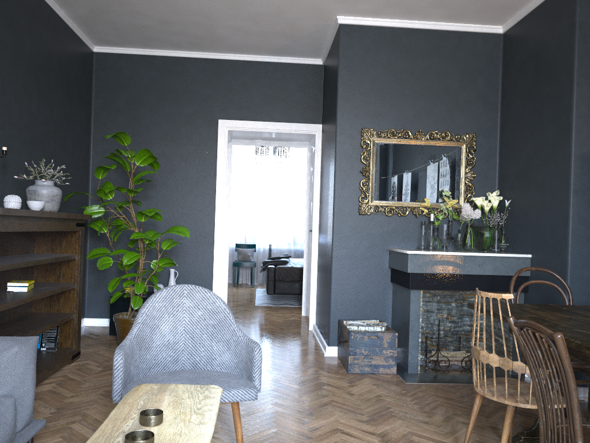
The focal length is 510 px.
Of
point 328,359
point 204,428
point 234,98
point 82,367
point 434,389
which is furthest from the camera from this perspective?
point 234,98

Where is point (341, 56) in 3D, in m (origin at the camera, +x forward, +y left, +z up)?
(4.55, -0.42, 1.54)

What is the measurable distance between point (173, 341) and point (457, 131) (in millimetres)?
3299

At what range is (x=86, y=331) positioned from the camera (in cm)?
520

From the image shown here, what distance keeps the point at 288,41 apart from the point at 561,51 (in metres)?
2.54

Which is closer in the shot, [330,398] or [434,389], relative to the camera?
[330,398]

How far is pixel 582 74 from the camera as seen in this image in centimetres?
355

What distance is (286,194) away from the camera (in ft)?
33.4

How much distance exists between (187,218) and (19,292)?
2289 mm

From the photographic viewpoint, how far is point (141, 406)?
1567 mm

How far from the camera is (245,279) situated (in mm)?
10163

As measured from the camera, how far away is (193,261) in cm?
559

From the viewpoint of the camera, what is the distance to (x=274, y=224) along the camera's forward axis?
10186 millimetres

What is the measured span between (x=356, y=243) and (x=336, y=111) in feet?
3.90

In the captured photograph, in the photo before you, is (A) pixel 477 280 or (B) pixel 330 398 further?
(A) pixel 477 280

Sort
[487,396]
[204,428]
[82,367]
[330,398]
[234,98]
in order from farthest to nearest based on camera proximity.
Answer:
1. [234,98]
2. [82,367]
3. [330,398]
4. [487,396]
5. [204,428]

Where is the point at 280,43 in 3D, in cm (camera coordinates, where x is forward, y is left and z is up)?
(522, 14, 190)

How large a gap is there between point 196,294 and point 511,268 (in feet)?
8.72

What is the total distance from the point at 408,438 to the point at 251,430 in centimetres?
85

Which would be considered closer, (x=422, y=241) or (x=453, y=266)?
(x=453, y=266)

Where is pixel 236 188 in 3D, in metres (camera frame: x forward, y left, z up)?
(10.11, 1.16, 0.81)

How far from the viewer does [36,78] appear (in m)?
4.16

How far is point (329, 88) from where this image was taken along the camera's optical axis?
16.7 feet
